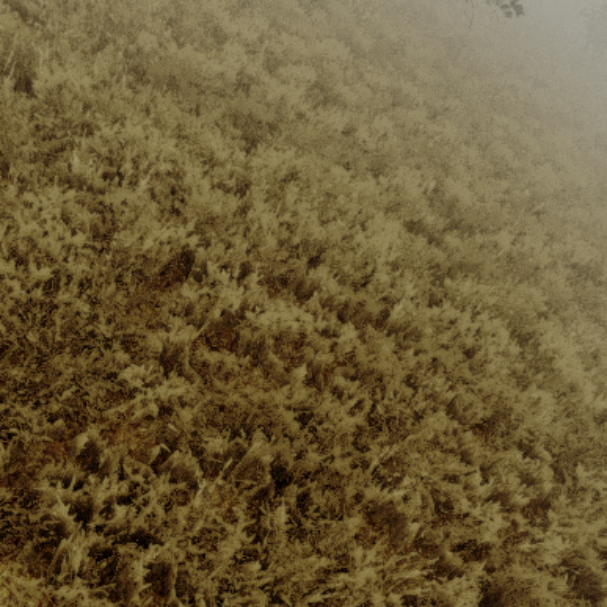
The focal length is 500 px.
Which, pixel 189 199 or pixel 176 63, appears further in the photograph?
pixel 176 63

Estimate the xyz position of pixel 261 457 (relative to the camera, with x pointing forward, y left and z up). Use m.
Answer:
(3.36, 0.27, -1.00)

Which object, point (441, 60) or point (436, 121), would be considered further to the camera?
point (441, 60)

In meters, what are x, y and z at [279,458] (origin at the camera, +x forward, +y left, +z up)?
(3.41, 0.15, -1.02)

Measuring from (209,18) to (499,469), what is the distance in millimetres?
7382

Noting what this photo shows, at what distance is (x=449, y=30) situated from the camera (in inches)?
661

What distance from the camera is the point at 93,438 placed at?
3.17 metres

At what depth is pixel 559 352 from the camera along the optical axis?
561cm

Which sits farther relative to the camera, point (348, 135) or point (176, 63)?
point (348, 135)

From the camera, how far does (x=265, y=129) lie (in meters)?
6.24

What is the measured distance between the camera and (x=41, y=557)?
2.73 m

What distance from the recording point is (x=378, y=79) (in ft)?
30.0

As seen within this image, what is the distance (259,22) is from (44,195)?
230 inches

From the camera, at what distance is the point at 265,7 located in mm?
8995

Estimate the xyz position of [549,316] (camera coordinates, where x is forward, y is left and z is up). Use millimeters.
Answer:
(6520, -3283, -152)

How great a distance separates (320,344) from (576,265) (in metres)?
5.77

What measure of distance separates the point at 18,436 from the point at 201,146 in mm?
3220

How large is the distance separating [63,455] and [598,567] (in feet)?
13.7

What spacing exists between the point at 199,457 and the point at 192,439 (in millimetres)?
124

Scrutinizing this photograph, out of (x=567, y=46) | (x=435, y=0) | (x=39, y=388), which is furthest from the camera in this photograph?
(x=567, y=46)

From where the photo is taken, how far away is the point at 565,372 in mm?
5267

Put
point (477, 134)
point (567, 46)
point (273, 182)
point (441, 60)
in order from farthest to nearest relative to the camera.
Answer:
point (567, 46), point (441, 60), point (477, 134), point (273, 182)

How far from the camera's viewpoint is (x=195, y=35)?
22.2 feet
